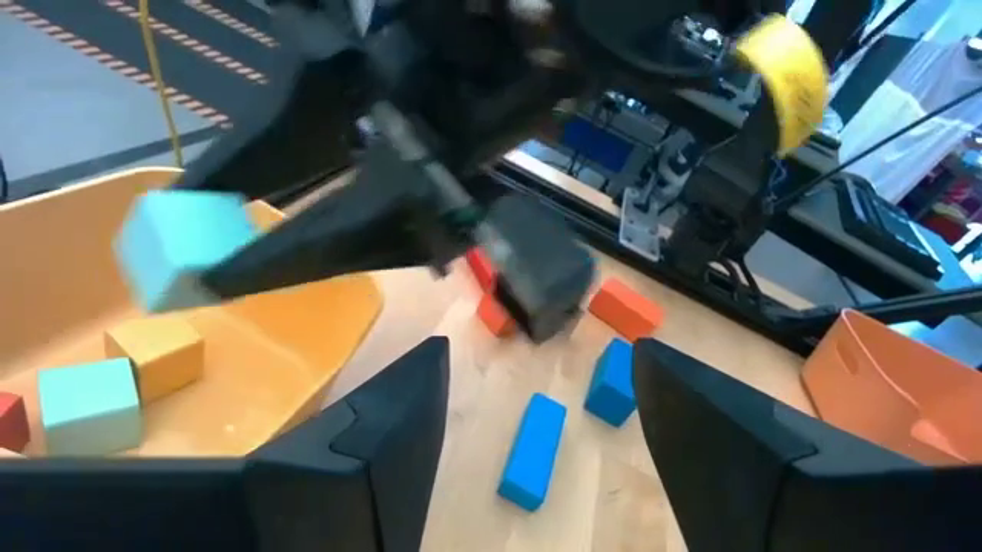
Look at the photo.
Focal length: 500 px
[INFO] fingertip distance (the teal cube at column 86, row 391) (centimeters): 20
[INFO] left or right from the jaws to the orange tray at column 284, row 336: left
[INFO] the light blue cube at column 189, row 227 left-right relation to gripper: left
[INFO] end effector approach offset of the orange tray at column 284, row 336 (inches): 6
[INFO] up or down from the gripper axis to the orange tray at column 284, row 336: down
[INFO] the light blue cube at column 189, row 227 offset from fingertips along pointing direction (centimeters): 6
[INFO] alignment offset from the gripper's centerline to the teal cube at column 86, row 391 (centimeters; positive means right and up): -18, -6
